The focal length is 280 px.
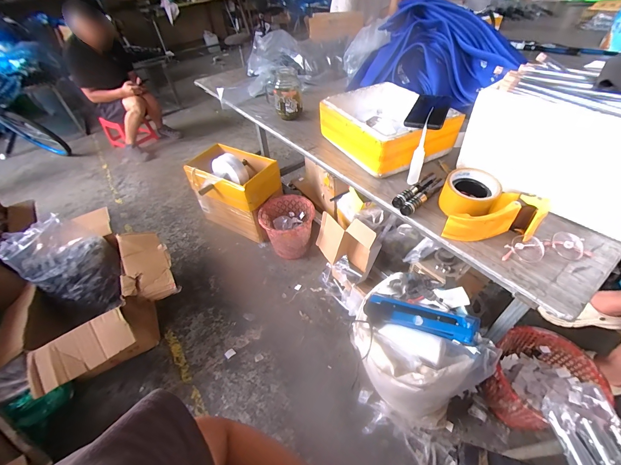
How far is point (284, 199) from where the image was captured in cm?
145.3

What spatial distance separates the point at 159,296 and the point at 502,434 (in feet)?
4.357

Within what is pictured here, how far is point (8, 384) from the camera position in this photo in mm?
957

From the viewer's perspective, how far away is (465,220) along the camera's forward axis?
1.504 feet

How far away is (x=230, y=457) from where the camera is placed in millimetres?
313

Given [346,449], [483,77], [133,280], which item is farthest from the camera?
[133,280]

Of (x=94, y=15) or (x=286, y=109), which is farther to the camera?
(x=94, y=15)

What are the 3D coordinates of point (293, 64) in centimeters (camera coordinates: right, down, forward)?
(-6.7, -65.2, 107.9)

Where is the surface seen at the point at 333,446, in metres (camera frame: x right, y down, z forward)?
(0.076, 0.720, 0.934)

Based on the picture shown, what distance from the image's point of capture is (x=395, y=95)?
0.780 metres

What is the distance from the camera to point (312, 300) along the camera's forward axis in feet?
4.291

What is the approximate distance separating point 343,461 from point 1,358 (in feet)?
3.916

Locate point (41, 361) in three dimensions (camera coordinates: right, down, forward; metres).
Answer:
(-0.840, 0.403, 0.867)

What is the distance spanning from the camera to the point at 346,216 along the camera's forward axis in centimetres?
121.6

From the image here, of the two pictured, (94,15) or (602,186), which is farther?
(94,15)

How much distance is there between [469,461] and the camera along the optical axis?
503 mm

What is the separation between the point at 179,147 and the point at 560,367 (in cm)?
267.3

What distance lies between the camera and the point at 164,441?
0.214 metres

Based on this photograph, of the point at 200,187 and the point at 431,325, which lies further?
the point at 200,187

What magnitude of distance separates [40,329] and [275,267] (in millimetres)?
995

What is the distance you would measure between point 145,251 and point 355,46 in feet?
3.819

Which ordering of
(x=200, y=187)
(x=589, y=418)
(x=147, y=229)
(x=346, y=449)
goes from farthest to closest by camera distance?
(x=147, y=229) → (x=200, y=187) → (x=346, y=449) → (x=589, y=418)

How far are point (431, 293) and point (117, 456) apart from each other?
824 millimetres
